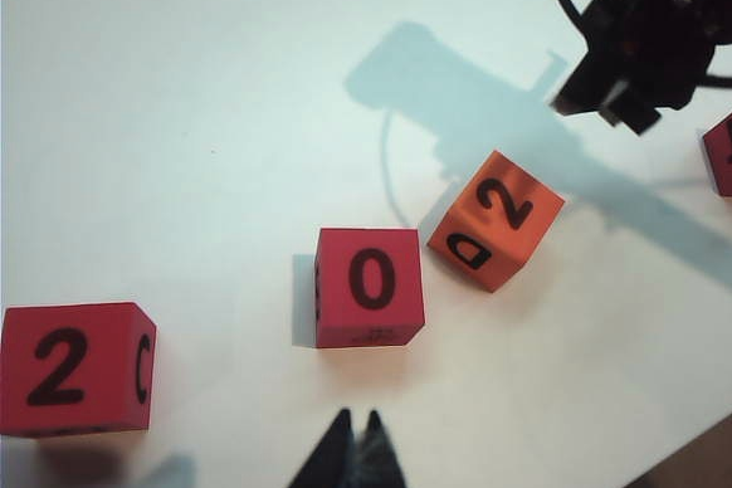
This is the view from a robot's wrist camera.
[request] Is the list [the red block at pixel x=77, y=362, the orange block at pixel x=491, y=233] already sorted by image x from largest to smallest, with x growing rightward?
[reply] No
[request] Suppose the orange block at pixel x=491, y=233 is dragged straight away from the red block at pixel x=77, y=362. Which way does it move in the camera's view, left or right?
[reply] Right
